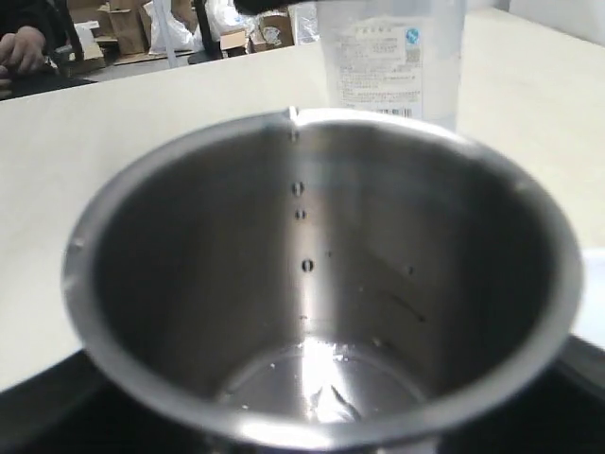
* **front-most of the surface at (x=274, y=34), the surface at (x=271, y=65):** the surface at (x=271, y=65)
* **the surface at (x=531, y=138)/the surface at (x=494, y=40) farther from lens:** the surface at (x=494, y=40)
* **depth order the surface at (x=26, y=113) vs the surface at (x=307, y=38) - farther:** the surface at (x=307, y=38)
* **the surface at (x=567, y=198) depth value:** 279 mm
